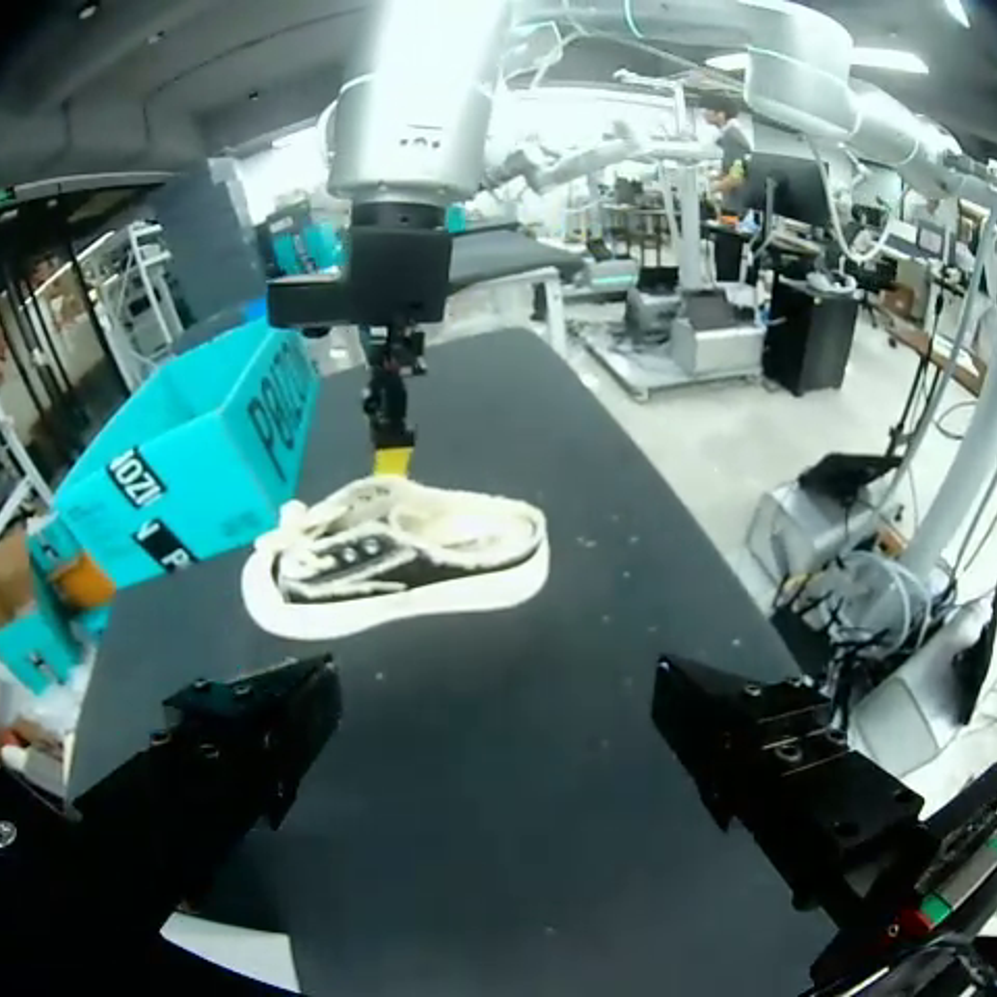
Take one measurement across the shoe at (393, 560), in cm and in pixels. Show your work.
Actual size ≈ 11.1 cm
Opposite edges: (379, 475), (404, 617)
Size in the image = √((404 − 379)² + (617 − 475)²) = 144 px
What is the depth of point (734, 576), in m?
0.316
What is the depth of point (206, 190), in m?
1.066
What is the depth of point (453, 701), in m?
0.282
